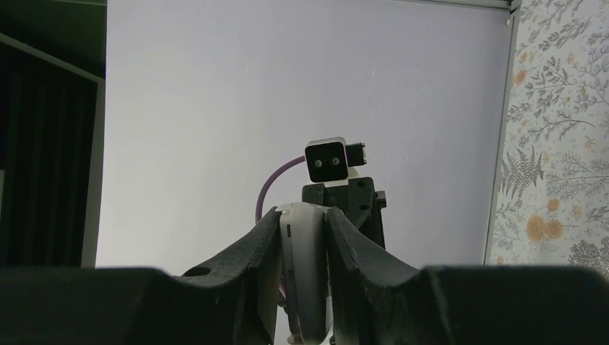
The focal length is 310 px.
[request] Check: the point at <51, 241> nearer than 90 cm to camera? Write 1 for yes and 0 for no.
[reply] 0
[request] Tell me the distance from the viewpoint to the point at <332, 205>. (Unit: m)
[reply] 0.282 m.
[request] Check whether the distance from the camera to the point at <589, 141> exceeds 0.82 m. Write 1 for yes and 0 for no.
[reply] 0
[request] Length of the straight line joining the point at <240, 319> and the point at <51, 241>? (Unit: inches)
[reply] Estimated: 111.2 in.
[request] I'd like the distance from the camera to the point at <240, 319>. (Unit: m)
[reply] Approximately 0.060 m.
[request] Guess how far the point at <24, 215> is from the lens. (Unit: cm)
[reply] It's about 199.0 cm away.
